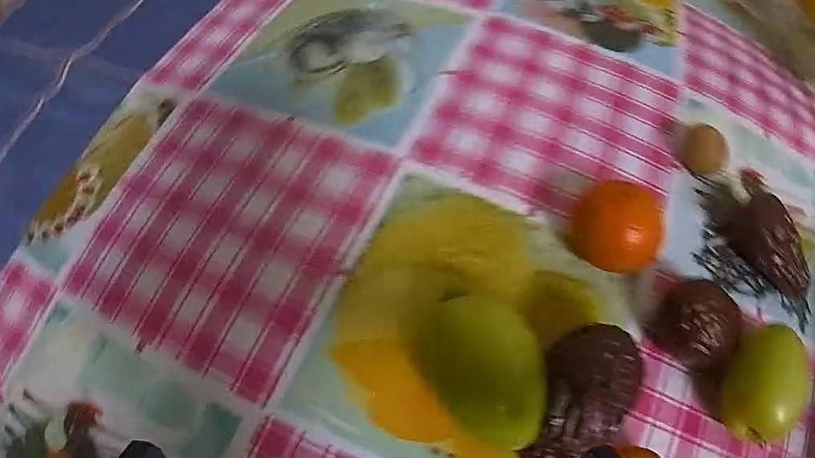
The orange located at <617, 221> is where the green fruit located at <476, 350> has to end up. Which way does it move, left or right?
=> Right.
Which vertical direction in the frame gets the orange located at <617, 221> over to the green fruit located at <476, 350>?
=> Down.
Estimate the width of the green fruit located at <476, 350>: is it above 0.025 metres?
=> Yep.
